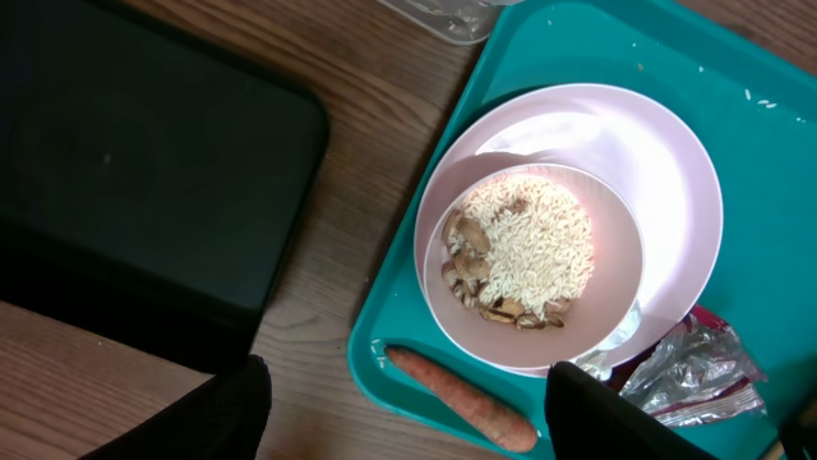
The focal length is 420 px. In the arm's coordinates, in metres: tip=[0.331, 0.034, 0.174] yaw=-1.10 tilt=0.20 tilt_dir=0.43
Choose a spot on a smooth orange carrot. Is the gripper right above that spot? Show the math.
Smooth orange carrot: pixel (492, 417)
Where the gripper would land: (405, 218)
Offset right in the picture ≈ 0.060 m
Offset up in the picture ≈ -0.137 m
Picture right, in the arm's axes = (cos(yaw), sin(yaw)) = (cos(-1.10), sin(-1.10)) = (0.454, -0.891)
Picture up, in the arm's axes = (-sin(yaw), cos(yaw)) = (0.891, 0.454)
Move = offset right × picture right + offset up × picture up = 0.060 × (0.454, -0.891) + (-0.137) × (0.891, 0.454) = (-0.095, -0.116) m
New position = tip + move = (0.331, 0.034) + (-0.095, -0.116) = (0.236, -0.082) m
Length of the move = √((-0.095)² + (-0.116)²) = 0.150 m
Lined up (within 0.02 m)? 0.150 ≥ 0.02, so no
